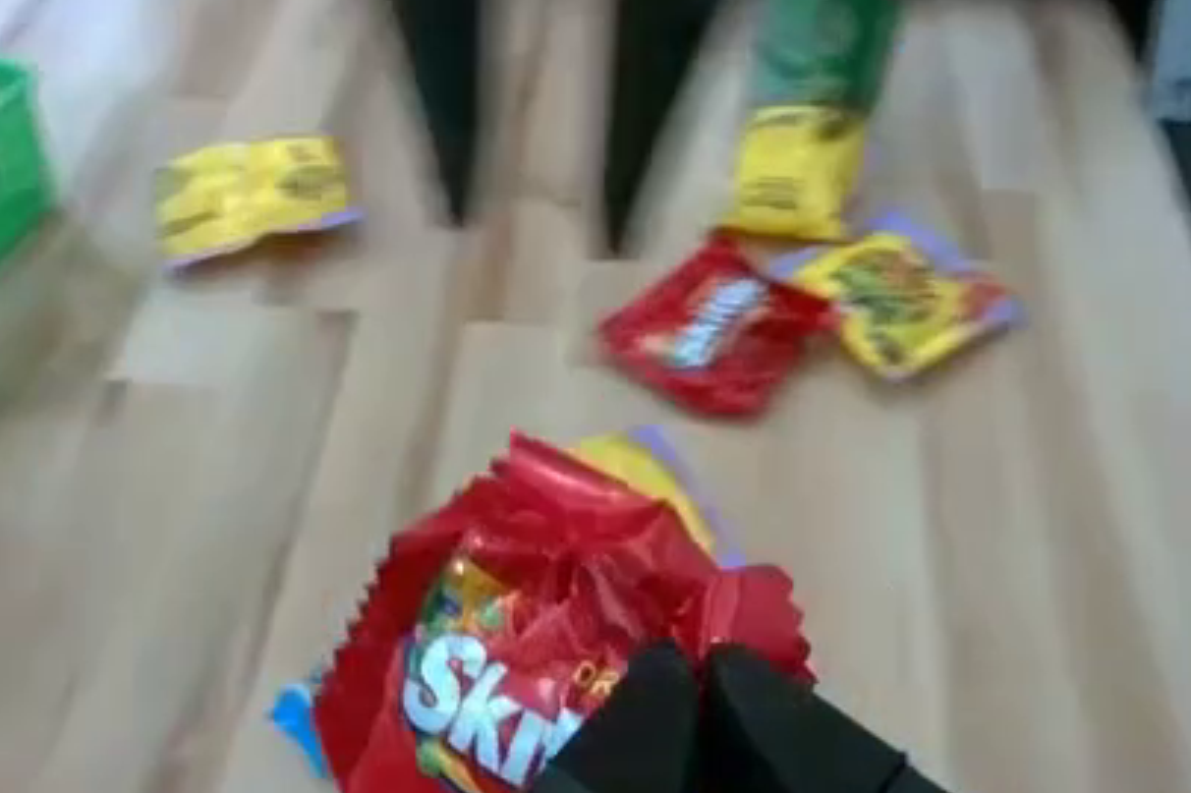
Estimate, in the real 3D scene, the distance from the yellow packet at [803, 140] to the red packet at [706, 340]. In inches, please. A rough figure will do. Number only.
5

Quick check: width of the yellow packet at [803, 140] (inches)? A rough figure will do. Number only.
2

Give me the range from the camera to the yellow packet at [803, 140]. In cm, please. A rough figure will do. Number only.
42

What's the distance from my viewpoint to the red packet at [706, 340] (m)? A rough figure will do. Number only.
0.37

